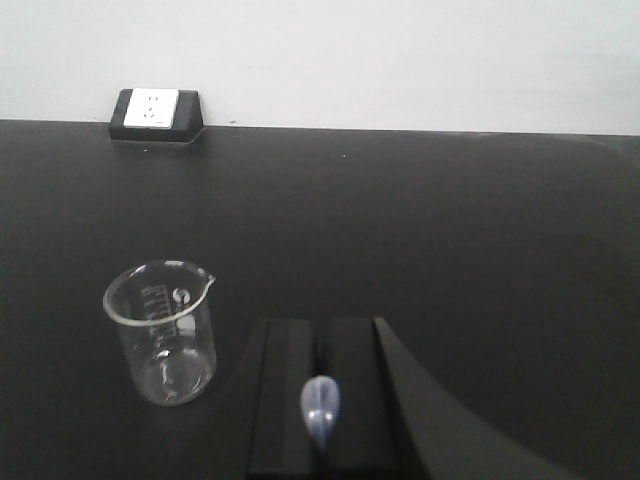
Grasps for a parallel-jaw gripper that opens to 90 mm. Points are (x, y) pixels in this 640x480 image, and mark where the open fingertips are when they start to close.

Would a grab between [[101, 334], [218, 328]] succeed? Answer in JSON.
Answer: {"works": true}

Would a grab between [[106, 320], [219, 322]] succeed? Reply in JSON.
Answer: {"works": true}

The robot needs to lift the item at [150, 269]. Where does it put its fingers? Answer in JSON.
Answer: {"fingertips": [[105, 333], [222, 302]]}

